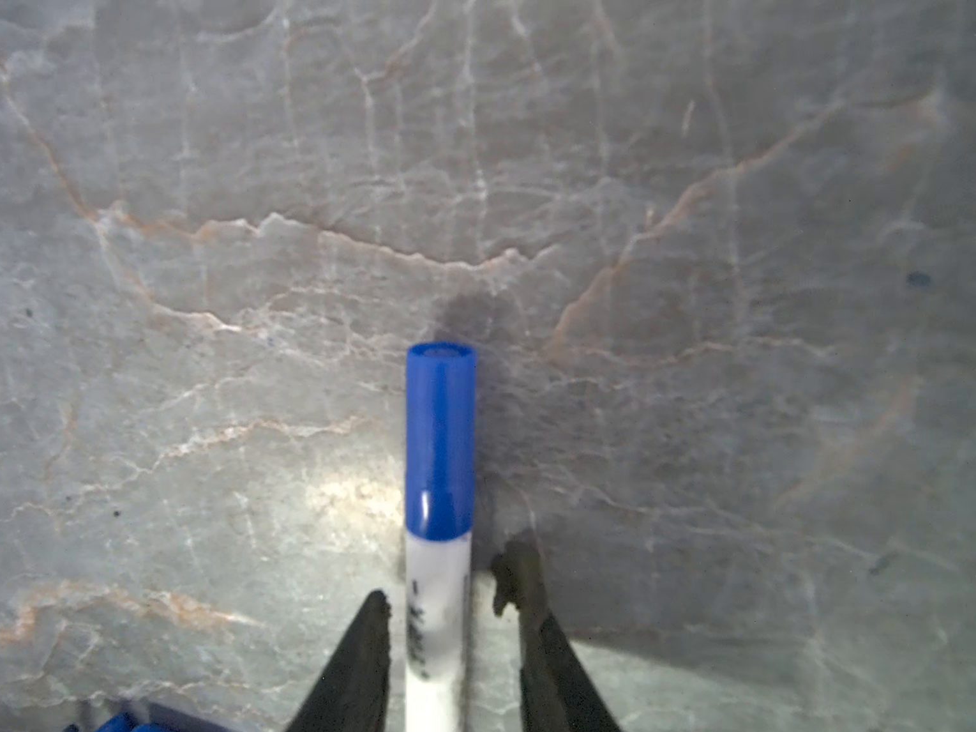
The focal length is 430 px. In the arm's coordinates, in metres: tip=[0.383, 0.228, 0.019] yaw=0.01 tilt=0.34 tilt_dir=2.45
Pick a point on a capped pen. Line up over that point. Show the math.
Capped pen: at (434, 650)
Where the gripper would land: (449, 614)
Offset right in the picture ≈ -0.001 m
Offset up in the picture ≈ -0.002 m
Picture right, in the arm's axes = (cos(yaw), sin(yaw)) = (cos(0.01), sin(0.01)) = (1.000, 0.010)
Picture up, in the arm's axes = (-sin(yaw), cos(yaw)) = (-0.010, 1.000)
Move = offset right · picture right + offset up · picture up = -0.001 · (1.000, 0.010) + (-0.002) · (-0.010, 1.000) = (-0.001, -0.002) m
Target = tip + move = (0.383, 0.228) + (-0.001, -0.002) = (0.382, 0.226) m
Distance to move = √((-0.001)² + (-0.002)²) = 0.002 m
Lined up already (within 0.02 m)? 0.002 < 0.02, so yes
